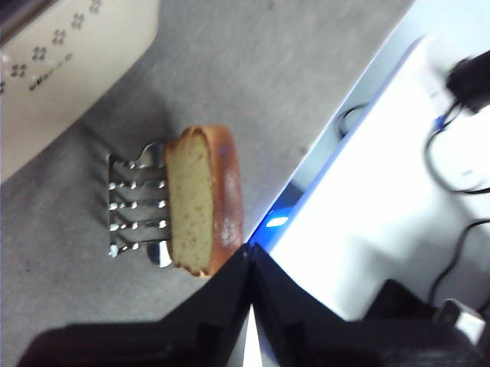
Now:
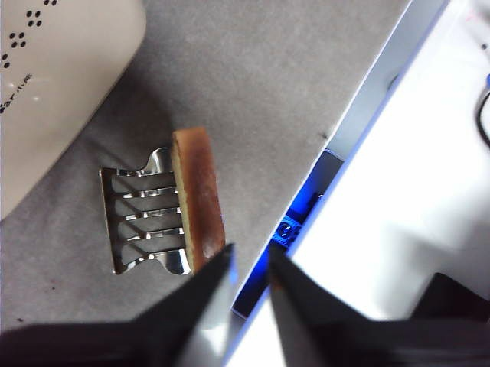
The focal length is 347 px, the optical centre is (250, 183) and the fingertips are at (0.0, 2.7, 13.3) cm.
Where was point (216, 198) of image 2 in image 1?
[238, 187]
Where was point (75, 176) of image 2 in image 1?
[65, 159]
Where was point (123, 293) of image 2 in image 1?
[102, 280]
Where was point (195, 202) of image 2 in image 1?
[221, 188]
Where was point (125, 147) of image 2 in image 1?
[120, 138]
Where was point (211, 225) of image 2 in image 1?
[233, 211]
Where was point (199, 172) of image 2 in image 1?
[225, 162]
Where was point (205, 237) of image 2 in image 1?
[225, 220]
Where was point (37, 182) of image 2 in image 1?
[28, 160]
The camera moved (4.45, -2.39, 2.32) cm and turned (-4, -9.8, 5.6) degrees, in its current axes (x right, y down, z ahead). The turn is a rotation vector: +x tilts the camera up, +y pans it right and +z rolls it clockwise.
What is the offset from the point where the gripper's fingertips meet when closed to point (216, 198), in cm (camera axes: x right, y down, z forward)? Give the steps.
In image 1: (238, 187)
Lens distortion: small
With the camera's turn undone = (238, 187) rotated by (4, 9.8, -5.6) degrees = (297, 161)
Disparity in x = 297 − 216 = 81 px
Pixels from centre = 297 − 250 = 47 px
Depth = (focal length × move right − pixels from centre × move ahead) / disparity = (347 × 4.45 − 47 × 2.32) / 81 = (1544.15 − 109.04) / 81 = 1435.11 / 81 = 17.7 cm
Right of the camera = (x − centre x) × depth / focal length = (216 − 250) × 17.7 / 347 = -1.7 cm
Down from the camera = (y − centre y) × depth / focal length = (198 − 183) × 17.7 / 347 = 0.8 cm
From the fingertips = (right, down, depth) − fingertips = (-1.7, 0.8, 17.7) − (0.0, 2.7, 13.3) = (-1.7, -1.9, 4.4) cm
If I closed now, would that point be between the fingertips? no
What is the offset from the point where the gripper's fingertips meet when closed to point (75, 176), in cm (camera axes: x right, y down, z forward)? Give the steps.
In image 1: (65, 159)
Lens distortion: small
With the camera's turn undone = (65, 159) rotated by (4, 9.8, -5.6) degrees = (132, 151)
Disparity in x = 132 − 75 = 57 px
Pixels from centre = 132 − 250 = -118 px
Depth = (focal length × move right − pixels from centre × move ahead) / disparity = (347 × 4.45 − (-118) × 2.32) / 57 = (1544.15 − (-273.76)) / 57 = 1817.91 / 57 = 31.9 cm
Right of the camera = (x − centre x) × depth / focal length = (75 − 250) × 31.9 / 347 = -16.1 cm
Down from the camera = (y − centre y) × depth / focal length = (176 − 183) × 31.9 / 347 = -0.6 cm
From the fingertips = (right, down, depth) − fingertips = (-16.1, -0.6, 31.9) − (0.0, 2.7, 13.3) = (-16.1, -3.3, 18.6) cm
If I closed now, would that point be between the fingertips? no
